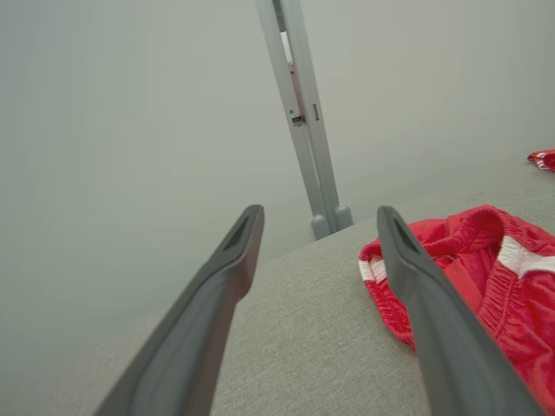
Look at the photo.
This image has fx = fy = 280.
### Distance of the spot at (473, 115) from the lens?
~694 millimetres

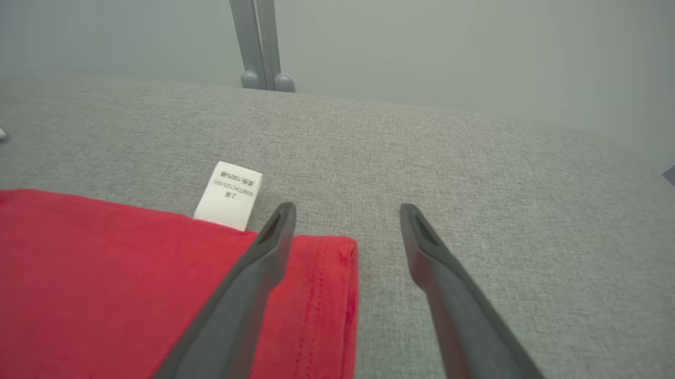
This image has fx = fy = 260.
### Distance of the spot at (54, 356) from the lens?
~95 millimetres

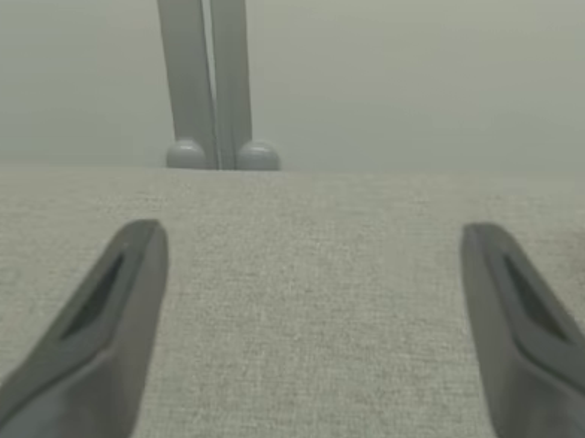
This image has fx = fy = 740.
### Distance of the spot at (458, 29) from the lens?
~609 millimetres

